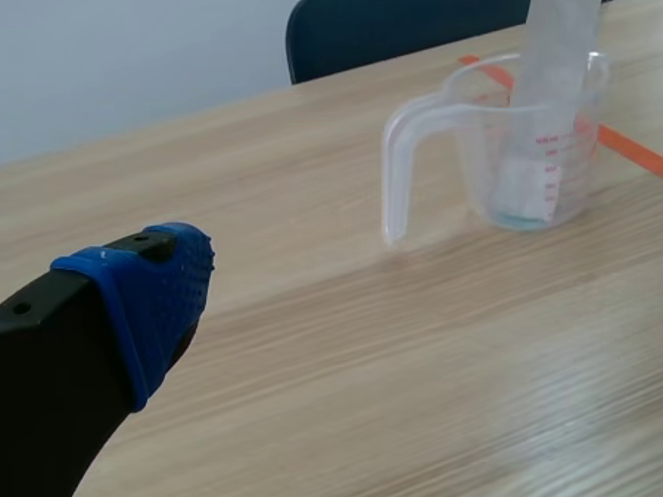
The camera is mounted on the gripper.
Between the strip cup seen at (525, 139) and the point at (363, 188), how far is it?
Around 162 mm.
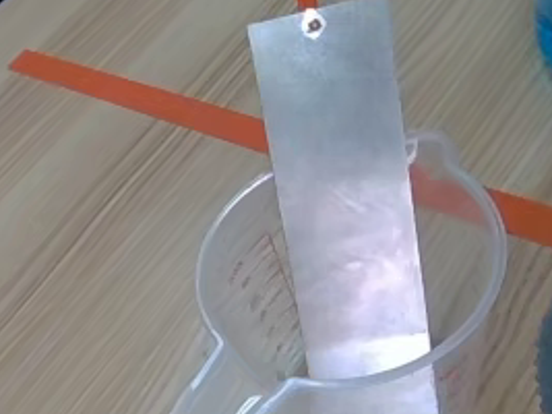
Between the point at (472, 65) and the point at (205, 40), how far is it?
Around 154 mm.
